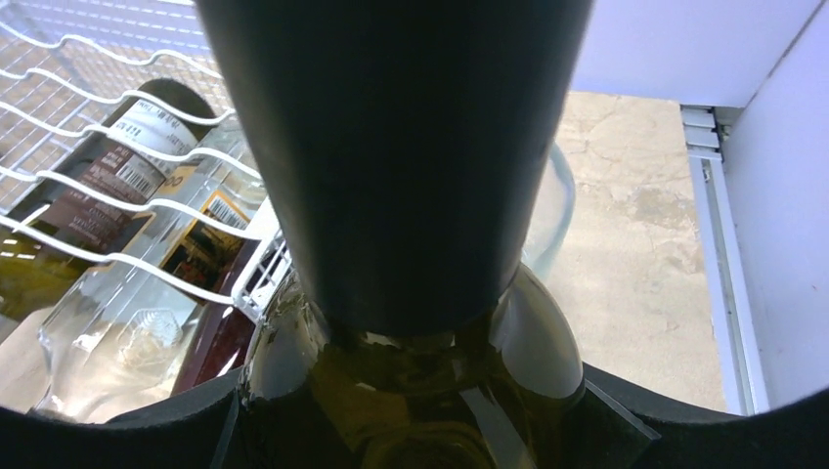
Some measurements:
[INFO] hand lateral shift for the wine bottle at (x=119, y=324): Left: 18 cm
[INFO] fingertip-to-black cap distance: 12 cm
[INFO] the wine bottle at (x=119, y=324) offset from fingertips along pointing direction: 7 cm
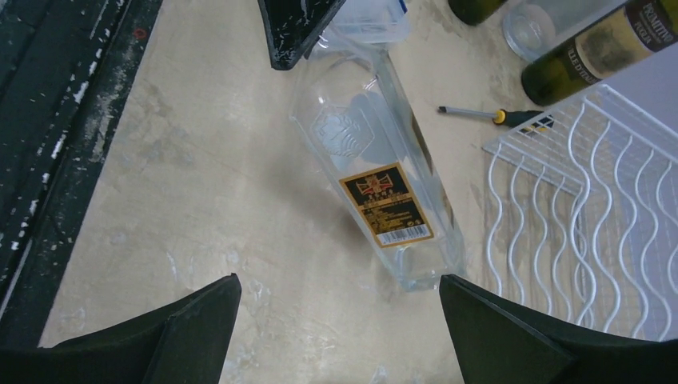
[INFO] hand lateral shift for the rack at (x=568, y=262): Right: 31 cm
[INFO] the rack at (x=568, y=262) offset from fingertips along pointing direction: 20 cm
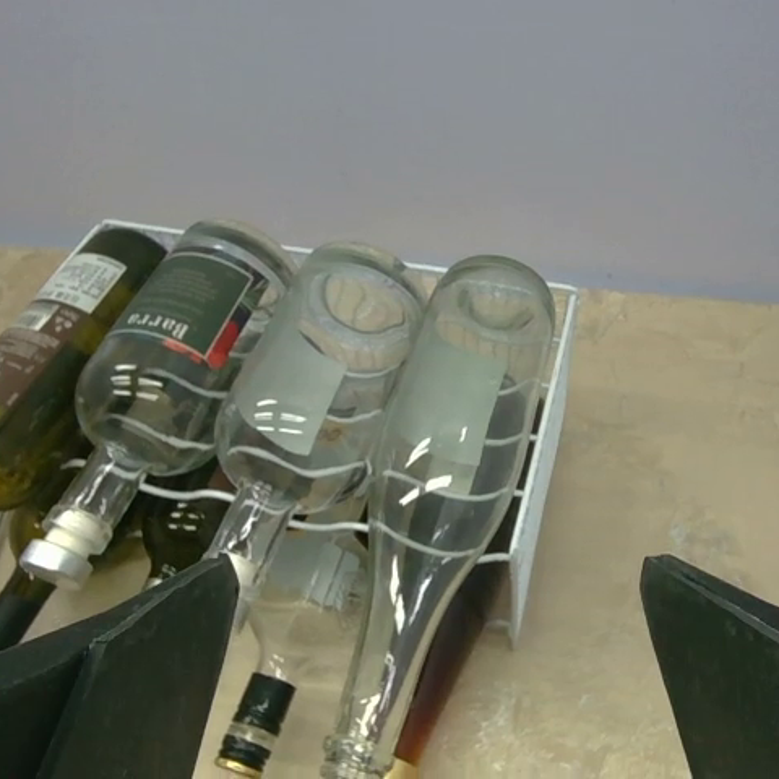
[INFO] hand lateral shift for the brown label at (x=18, y=356): Left: 25 cm
[INFO] the brown label at (x=18, y=356) offset from fingertips along pointing direction: 24 cm
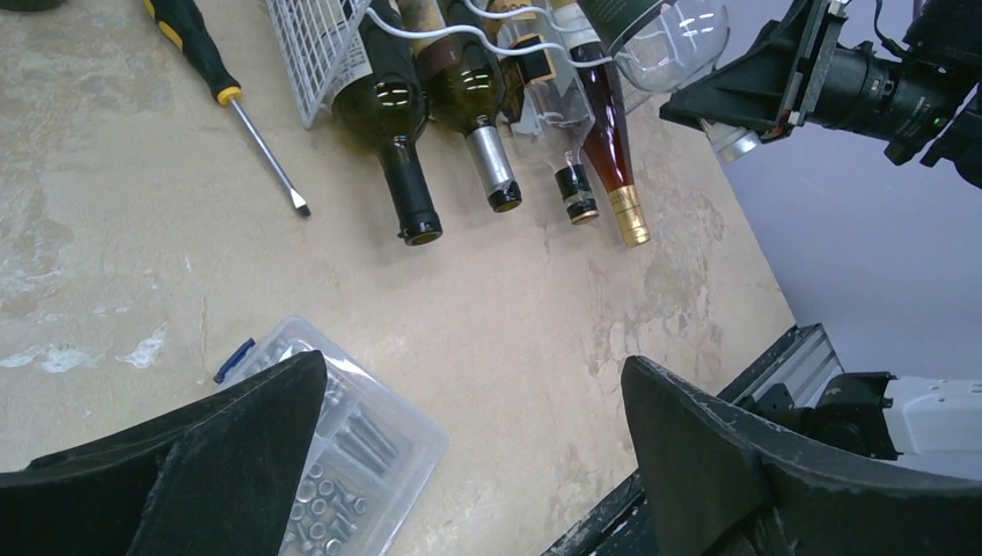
[INFO] hand lateral shift for the wine bottle at (x=608, y=145): Right: 13 cm
[INFO] the wine bottle at (x=608, y=145) offset from fingertips along pointing direction: 39 cm
